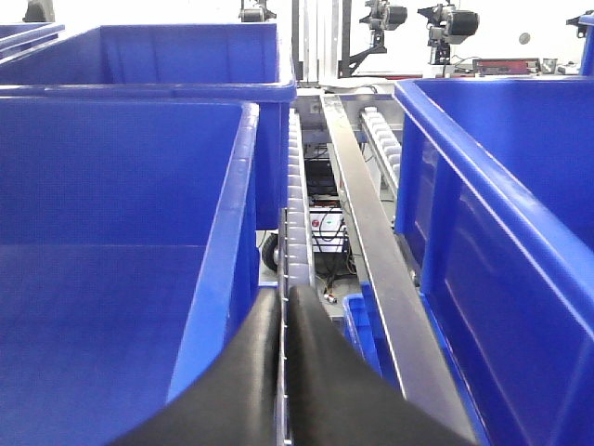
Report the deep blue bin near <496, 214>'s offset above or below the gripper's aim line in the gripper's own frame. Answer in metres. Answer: You'd move 0.023 metres down.
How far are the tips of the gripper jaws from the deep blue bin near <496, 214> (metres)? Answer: 0.167 metres away.
